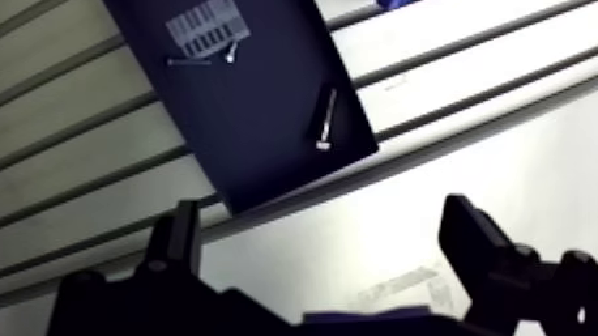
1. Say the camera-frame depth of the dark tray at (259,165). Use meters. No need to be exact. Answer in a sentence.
From the look of it, the dark tray at (259,165) is 0.39 meters from the camera.
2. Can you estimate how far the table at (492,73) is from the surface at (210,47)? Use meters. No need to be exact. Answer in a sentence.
A straight line from the surface at (210,47) to the table at (492,73) would be 0.23 meters long.
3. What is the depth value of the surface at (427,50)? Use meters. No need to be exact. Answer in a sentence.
The surface at (427,50) lies at roughly 0.38 meters from the camera.
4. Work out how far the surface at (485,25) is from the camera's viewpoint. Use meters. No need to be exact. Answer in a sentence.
The distance from the camera to the surface at (485,25) is 0.37 meters.
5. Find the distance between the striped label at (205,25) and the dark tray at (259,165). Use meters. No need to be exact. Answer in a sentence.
From the striped label at (205,25) to the dark tray at (259,165) it is 0.12 meters.
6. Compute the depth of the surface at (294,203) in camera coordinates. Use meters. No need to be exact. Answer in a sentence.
In this image, the depth of the surface at (294,203) is roughly 0.41 meters.
